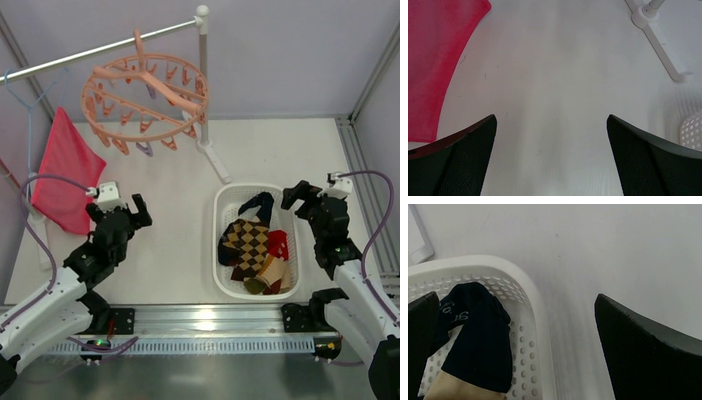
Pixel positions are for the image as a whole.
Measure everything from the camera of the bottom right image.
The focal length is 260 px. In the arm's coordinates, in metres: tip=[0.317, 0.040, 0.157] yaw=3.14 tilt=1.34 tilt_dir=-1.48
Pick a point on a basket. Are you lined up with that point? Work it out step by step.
Basket: pixel (533, 302)
Going straight down, the gripper lands at: (544, 323)
Error right in the image ≈ -0.008 m
Error up in the image ≈ 0.016 m
Image right, in the arm's axes = (cos(yaw), sin(yaw)) = (cos(3.14), sin(3.14)) = (-1.000, 0.002)
Image up, in the arm's axes = (-sin(yaw), cos(yaw)) = (-0.002, -1.000)
Move = error right × image right + error up × image up = -0.008 × (-1.000, 0.002) + 0.016 × (-0.002, -1.000) = (0.008, -0.016) m
Goal = tip + move = (0.317, 0.040) + (0.008, -0.016) = (0.325, 0.024) m
Length of the move = √(0.008² + (-0.016)²) = 0.018 m
Lined up (within 0.02 m)? 0.018 < 0.02, so yes
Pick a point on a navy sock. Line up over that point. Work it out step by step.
Navy sock: pixel (476, 336)
Going straight down, the gripper lands at: (544, 323)
Error right in the image ≈ -0.074 m
Error up in the image ≈ 0.000 m
Image right, in the arm's axes = (cos(yaw), sin(yaw)) = (cos(3.14), sin(3.14)) = (-1.000, 0.002)
Image up, in the arm's axes = (-sin(yaw), cos(yaw)) = (-0.002, -1.000)
Move = error right × image right + error up × image up = -0.074 × (-1.000, 0.002) + 0.000 × (-0.002, -1.000) = (0.074, 0.000) m
Goal = tip + move = (0.317, 0.040) + (0.074, 0.000) = (0.391, 0.040) m
Length of the move = √(0.074² + 0.000²) = 0.074 m
Lined up before moving (within 0.02 m)? 0.074 ≥ 0.02, so no
